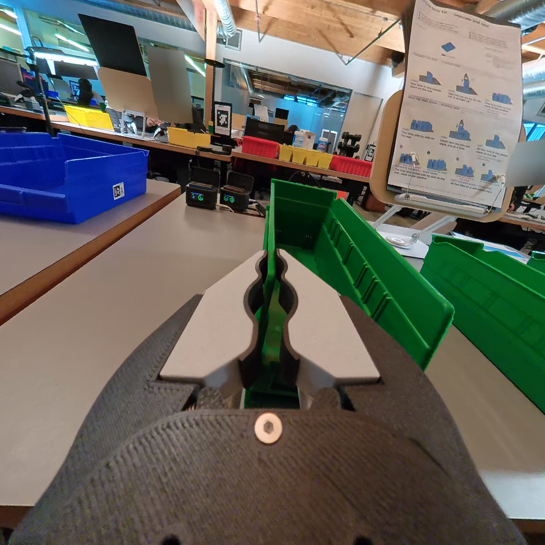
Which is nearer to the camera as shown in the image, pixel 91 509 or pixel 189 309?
pixel 91 509

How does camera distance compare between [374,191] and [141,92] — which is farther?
[141,92]

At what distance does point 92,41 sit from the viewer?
1.314m

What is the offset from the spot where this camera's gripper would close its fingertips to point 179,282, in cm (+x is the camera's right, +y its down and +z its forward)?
(-13.1, 2.9, 16.9)

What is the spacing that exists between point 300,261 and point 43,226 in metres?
0.414

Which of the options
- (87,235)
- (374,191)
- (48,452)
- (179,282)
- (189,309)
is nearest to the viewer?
(189,309)

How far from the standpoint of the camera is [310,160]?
176.8cm

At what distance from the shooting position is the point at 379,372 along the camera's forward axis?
0.066m

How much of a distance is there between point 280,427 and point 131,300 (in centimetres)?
28.2

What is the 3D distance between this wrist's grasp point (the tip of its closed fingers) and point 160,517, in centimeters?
12.8

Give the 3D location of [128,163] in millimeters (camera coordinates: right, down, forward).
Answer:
(-312, -236, 495)

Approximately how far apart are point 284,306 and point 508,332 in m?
0.340

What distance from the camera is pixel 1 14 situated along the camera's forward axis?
447.1 centimetres

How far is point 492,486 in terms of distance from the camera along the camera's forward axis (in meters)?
0.178

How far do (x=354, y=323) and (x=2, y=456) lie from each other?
22.7cm

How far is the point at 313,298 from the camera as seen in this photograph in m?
0.093

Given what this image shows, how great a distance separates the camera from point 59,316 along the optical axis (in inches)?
9.30

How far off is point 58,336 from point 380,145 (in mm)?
613

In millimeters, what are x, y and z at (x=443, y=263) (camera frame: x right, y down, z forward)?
(286, -14, 382)

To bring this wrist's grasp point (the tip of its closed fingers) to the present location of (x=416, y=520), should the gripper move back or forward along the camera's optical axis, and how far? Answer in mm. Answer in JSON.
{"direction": "back", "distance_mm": 114}

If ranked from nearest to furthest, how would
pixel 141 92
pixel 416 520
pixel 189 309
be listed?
pixel 416 520 → pixel 189 309 → pixel 141 92

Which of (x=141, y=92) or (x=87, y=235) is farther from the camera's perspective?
(x=141, y=92)

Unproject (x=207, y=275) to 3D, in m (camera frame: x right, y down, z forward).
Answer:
(-0.100, 0.005, 0.348)

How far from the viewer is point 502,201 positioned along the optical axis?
0.522m

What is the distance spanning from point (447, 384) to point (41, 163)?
84.8cm

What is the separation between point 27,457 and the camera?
0.471ft

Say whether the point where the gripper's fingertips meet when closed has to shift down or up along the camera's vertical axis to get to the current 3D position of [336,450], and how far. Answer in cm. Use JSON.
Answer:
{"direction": "down", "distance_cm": 5.1}
